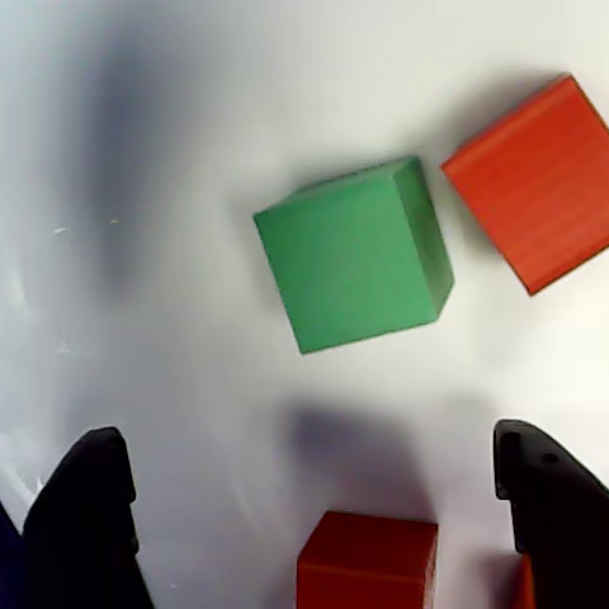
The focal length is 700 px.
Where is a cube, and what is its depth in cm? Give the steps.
Pixel: (360, 267)
Edges: (334, 181), (380, 334)
Span in pixels = sqrt((380 - 334)**2 + (334 - 181)**2) = 160 px
Physical span ~ 2.2 cm
Depth = focal length * physical span / span in pixels = 700 * 2.2 / 160 = 9.6 cm
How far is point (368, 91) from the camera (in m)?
0.105
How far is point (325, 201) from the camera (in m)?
0.092
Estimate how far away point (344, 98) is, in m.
0.106
